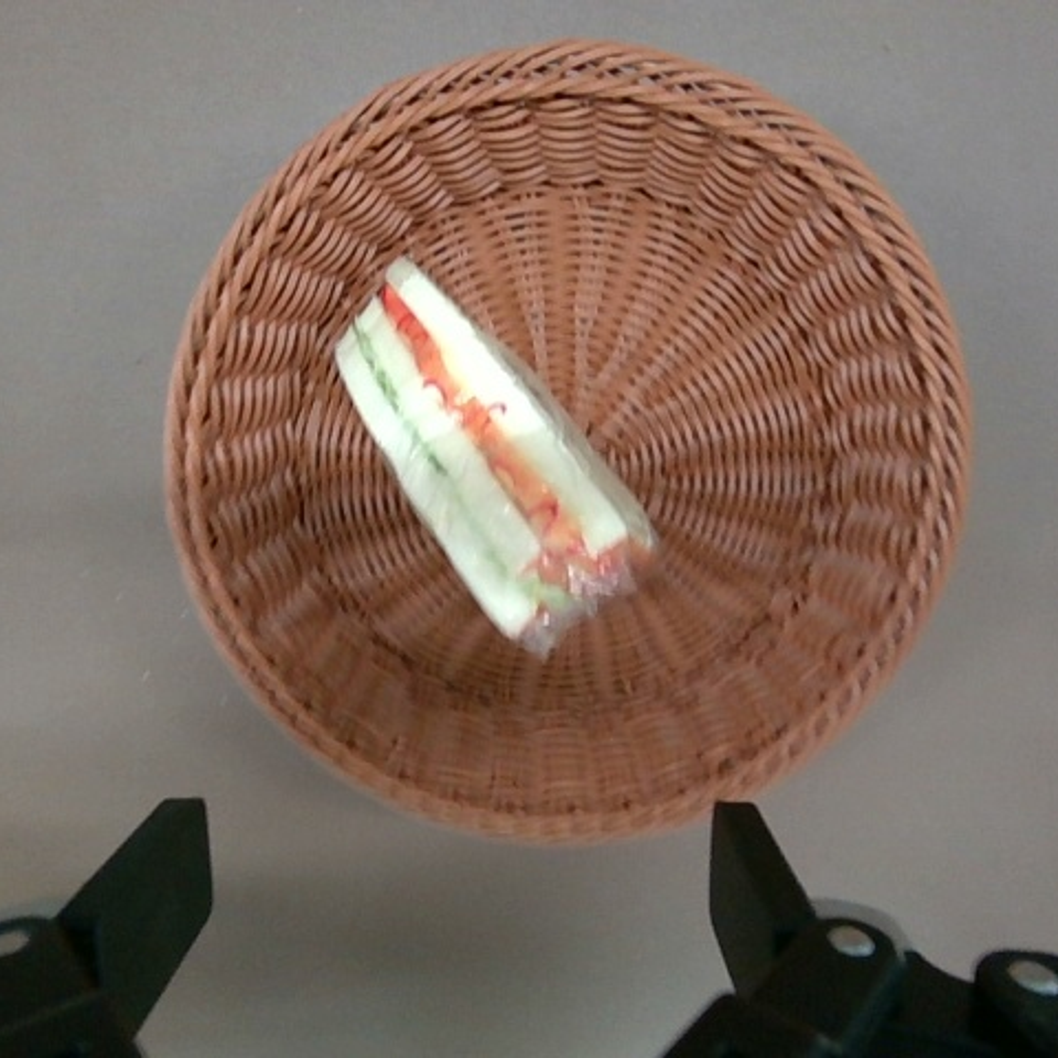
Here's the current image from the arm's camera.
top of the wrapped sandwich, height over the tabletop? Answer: 133 mm
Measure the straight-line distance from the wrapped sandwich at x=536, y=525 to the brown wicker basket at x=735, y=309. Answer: 148 mm
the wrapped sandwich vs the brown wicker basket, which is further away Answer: the brown wicker basket
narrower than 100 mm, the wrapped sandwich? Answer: yes
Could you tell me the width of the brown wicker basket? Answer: 289 mm
